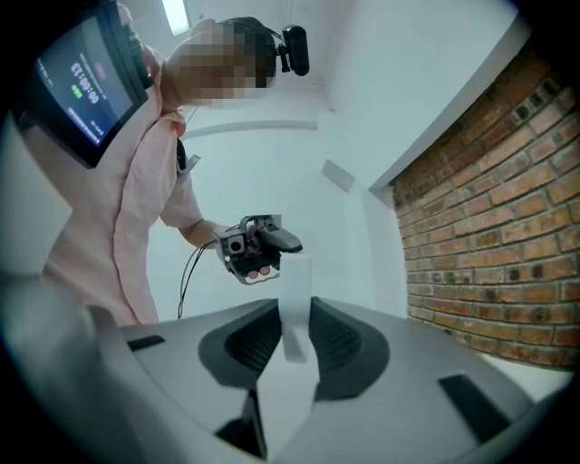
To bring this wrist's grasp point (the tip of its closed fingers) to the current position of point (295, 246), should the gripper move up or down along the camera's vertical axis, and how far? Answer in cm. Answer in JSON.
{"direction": "up", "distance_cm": 3.3}

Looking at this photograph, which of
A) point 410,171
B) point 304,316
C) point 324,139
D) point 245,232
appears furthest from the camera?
point 324,139

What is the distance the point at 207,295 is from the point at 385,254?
3.256ft

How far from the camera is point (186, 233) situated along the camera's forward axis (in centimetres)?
38.8

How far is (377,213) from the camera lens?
0.680 metres

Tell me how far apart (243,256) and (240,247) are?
0.017 meters

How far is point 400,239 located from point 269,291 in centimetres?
75.9

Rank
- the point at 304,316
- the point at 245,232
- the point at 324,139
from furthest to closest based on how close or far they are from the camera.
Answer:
the point at 324,139, the point at 245,232, the point at 304,316

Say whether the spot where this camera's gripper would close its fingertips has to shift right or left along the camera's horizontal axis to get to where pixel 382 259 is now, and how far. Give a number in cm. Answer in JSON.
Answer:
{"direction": "right", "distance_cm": 46.0}

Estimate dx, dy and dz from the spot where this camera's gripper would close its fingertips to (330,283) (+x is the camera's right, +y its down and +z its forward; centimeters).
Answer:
(21.1, 22.7, 61.5)

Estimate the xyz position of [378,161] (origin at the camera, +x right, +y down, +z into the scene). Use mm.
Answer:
(427, -357, 582)

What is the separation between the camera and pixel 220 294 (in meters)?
0.671

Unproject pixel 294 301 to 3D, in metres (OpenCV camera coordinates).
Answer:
(0.001, 0.052, 0.098)

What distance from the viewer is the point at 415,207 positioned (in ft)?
1.740

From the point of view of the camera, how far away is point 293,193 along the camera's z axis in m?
0.849

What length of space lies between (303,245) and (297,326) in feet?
2.215

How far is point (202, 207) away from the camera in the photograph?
2.604ft

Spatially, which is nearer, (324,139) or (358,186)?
(358,186)

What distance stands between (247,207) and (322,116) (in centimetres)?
94.0

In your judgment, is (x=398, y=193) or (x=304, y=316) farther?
(x=398, y=193)

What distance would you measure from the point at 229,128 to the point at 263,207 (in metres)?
0.849

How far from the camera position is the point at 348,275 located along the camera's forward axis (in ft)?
2.418

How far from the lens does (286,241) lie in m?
0.201

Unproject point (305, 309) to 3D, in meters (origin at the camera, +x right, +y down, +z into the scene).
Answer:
(0.010, 0.059, 0.097)

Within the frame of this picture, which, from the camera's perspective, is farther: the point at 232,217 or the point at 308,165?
the point at 308,165

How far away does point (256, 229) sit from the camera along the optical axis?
25.2 cm

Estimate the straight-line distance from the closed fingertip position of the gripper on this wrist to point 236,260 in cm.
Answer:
15.6
